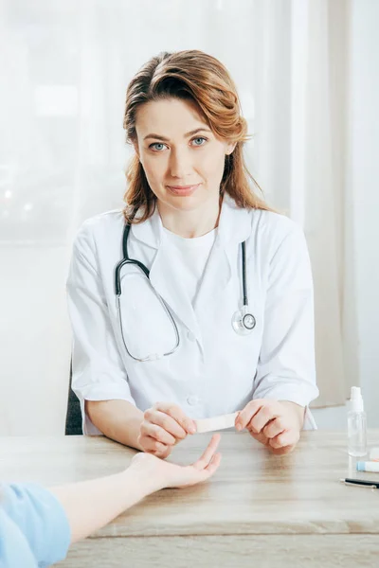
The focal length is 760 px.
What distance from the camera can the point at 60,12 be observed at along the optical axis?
8.83 ft

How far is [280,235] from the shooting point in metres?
1.79

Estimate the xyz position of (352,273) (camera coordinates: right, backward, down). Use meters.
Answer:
(0.63, -2.93, -0.04)

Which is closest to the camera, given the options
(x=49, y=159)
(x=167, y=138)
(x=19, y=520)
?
(x=19, y=520)

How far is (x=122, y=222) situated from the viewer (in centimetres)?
182

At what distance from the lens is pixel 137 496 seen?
3.54ft

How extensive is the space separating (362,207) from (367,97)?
16.5 inches

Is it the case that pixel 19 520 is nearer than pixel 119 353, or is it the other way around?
pixel 19 520

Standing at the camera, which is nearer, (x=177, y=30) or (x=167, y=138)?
(x=167, y=138)

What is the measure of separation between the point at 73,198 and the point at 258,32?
916mm

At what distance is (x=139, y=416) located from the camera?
59.6 inches

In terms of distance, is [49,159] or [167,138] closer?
[167,138]

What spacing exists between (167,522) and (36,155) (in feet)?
6.28

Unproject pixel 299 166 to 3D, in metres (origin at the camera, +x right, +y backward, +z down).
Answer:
(0.42, -2.86, -0.45)

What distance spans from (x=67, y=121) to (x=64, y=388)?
0.97 metres

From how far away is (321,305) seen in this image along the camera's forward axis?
114 inches

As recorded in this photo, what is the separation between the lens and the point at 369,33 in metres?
2.89

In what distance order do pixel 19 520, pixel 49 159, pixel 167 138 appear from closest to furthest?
pixel 19 520 < pixel 167 138 < pixel 49 159

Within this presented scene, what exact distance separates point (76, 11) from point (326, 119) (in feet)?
3.28

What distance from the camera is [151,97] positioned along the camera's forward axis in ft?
5.36

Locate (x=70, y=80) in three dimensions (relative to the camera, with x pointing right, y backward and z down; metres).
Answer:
(-0.43, -2.71, -0.73)

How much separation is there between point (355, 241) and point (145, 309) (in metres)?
1.47

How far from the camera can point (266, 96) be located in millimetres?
2818
